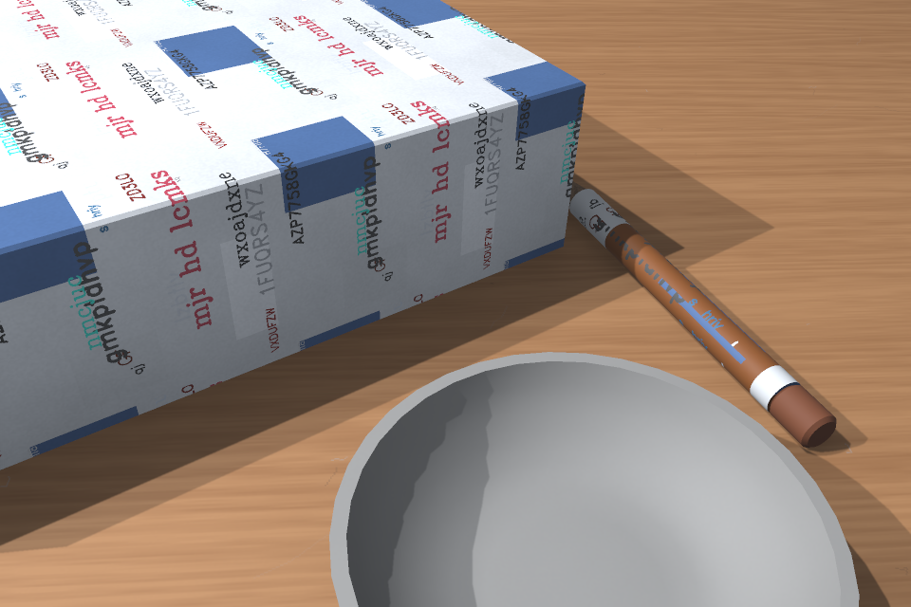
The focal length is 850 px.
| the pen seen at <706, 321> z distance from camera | 22.4 cm. |
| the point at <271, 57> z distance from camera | 23.3 cm. |
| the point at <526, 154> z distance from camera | 23.0 cm. |
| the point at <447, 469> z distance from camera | 18.2 cm. |
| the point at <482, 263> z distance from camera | 24.4 cm. |
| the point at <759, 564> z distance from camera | 16.5 cm. |
